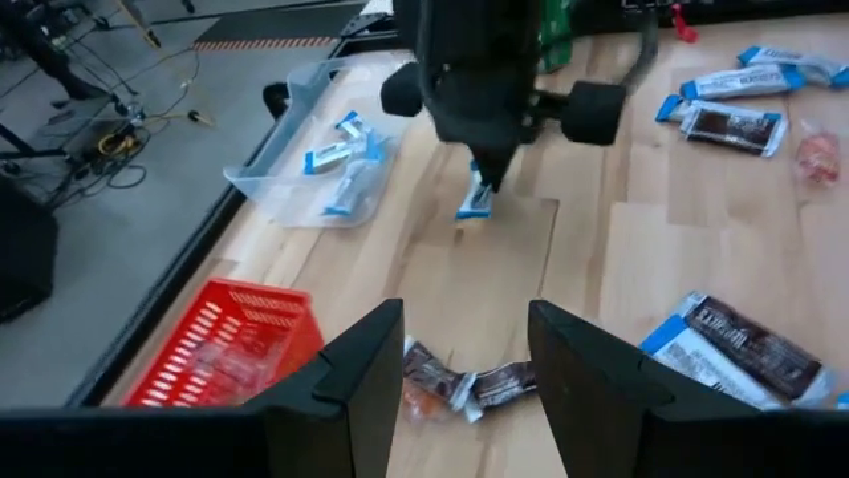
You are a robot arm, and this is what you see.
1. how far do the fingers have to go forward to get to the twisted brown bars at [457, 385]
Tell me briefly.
Still 144 mm.
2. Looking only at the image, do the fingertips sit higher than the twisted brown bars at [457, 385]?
Yes.
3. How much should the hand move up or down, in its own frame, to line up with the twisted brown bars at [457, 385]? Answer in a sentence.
You'd move 134 mm down.
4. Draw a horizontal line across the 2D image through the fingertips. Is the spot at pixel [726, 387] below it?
Yes.
